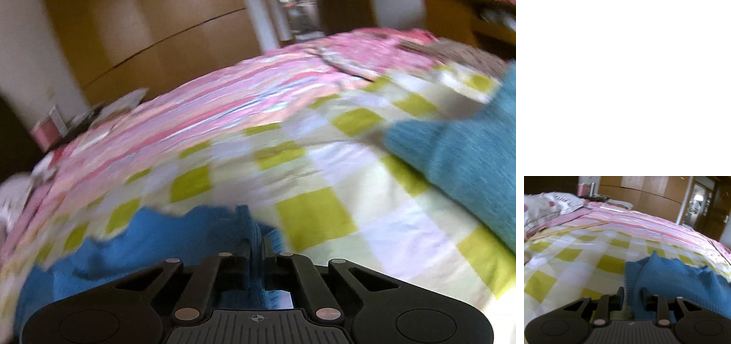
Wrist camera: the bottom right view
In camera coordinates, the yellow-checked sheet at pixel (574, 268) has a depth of 0.196 m.
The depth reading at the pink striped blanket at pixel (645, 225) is 0.624 m.
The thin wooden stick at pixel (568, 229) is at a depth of 0.376 m.
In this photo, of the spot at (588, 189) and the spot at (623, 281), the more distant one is the spot at (588, 189).
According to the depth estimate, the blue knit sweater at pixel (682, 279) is 0.194 m from the camera.
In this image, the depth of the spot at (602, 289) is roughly 0.172 m.
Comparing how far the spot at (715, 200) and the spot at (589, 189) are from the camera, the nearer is the spot at (589, 189).
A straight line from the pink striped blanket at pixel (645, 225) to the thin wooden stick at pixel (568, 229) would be 0.425 m long.
